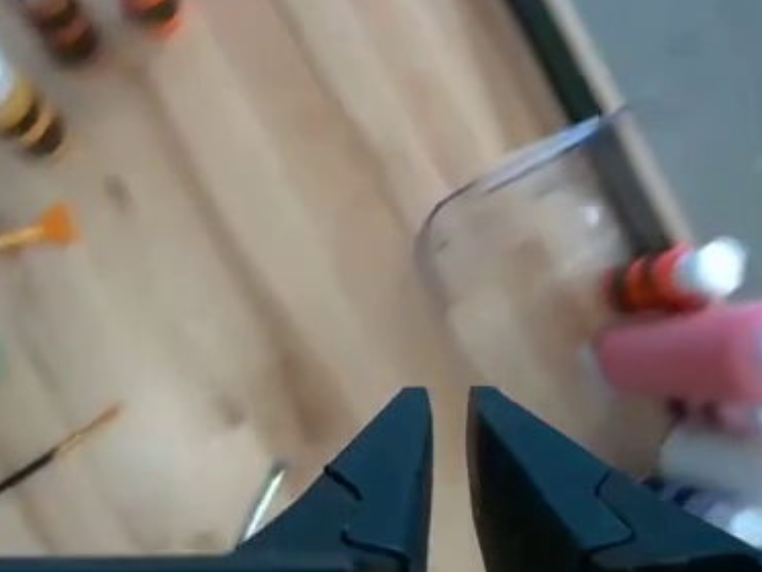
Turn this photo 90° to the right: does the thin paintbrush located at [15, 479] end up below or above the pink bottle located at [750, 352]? Above
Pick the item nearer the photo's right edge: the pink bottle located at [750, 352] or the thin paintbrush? The pink bottle
